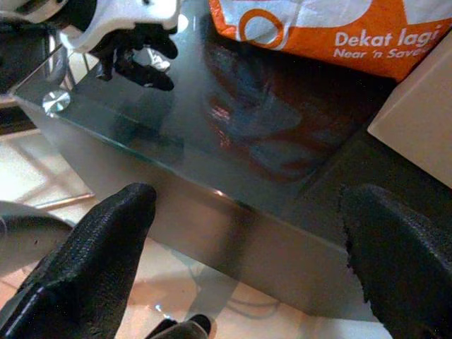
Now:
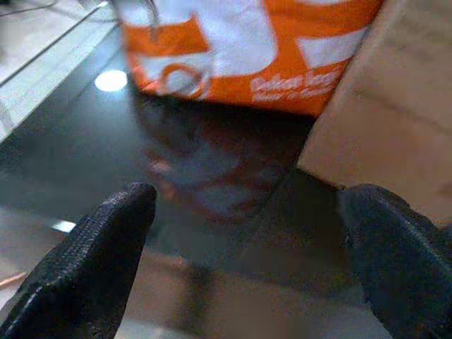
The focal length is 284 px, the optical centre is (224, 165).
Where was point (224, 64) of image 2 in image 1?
[309, 13]
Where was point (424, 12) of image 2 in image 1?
out of view
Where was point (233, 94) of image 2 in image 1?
[312, 47]
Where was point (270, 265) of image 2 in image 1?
[318, 220]
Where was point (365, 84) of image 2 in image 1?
out of view
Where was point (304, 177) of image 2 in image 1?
[370, 144]
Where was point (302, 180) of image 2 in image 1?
[367, 147]
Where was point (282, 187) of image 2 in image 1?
[344, 150]
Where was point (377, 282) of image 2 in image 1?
on the gripper
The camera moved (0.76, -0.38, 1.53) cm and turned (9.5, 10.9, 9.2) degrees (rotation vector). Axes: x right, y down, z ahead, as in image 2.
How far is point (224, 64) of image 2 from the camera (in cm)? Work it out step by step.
Match in image 1: (309, 13)
Lens distortion: small
With the camera's turn undone = (309, 13) rotated by (-9.5, -10.9, -9.2) degrees = (230, 66)
Disparity in x = 230 - 224 = 6 px, too small to triangulate
Depth by eye ~ 32.3 cm
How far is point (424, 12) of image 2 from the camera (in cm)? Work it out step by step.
Match in image 1: out of view, so can't triangulate
Depth by eye ~ 18.9 cm
